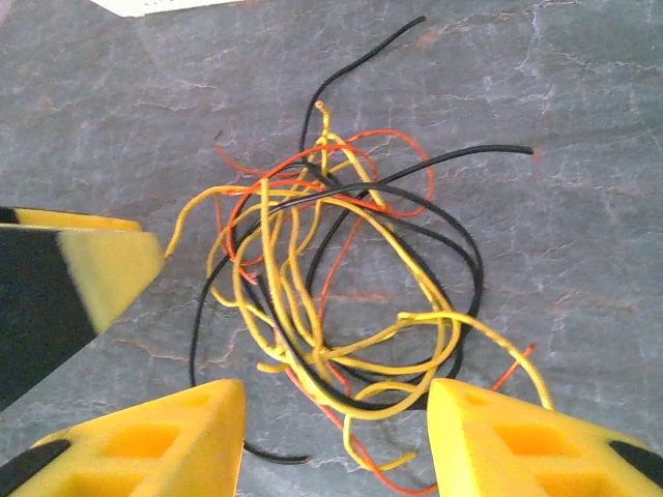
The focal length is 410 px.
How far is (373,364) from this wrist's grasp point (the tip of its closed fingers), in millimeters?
115

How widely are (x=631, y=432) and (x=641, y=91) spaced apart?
160 mm

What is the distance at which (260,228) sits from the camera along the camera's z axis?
25.2cm

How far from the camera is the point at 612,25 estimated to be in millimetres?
214

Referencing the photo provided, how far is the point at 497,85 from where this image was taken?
0.750 feet

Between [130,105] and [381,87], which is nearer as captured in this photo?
[381,87]

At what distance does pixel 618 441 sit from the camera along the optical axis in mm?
64

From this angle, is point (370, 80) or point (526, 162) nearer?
point (526, 162)

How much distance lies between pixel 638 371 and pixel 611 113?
12.4cm

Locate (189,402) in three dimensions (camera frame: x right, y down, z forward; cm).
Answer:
(-2.8, 3.0, 7.8)

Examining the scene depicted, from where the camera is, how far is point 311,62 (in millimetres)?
285

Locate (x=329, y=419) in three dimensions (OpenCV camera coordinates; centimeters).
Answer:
(-0.3, 9.0, 20.8)

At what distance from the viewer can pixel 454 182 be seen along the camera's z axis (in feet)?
0.725

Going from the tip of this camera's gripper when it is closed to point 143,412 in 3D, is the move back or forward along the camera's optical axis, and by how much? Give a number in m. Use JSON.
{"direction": "back", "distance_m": 0.020}

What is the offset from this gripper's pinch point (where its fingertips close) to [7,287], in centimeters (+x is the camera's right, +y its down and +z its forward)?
(-9.6, -2.3, 2.4)

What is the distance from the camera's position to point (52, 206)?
346mm

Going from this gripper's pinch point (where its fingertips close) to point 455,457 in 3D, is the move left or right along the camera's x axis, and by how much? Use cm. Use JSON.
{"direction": "right", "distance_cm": 2.2}

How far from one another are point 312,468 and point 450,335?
97 millimetres

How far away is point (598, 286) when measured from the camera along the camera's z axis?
18.2cm

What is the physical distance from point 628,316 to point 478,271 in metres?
0.065

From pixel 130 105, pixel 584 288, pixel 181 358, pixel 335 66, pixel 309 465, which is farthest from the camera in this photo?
pixel 130 105

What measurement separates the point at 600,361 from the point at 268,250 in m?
0.159

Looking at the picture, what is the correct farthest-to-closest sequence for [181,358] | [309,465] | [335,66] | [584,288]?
[335,66] > [181,358] > [309,465] > [584,288]

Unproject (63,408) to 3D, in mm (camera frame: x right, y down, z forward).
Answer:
(-186, 112, 275)

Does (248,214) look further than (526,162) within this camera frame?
Yes

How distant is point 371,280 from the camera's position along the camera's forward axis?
0.729ft

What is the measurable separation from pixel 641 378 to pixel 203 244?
24.7 cm
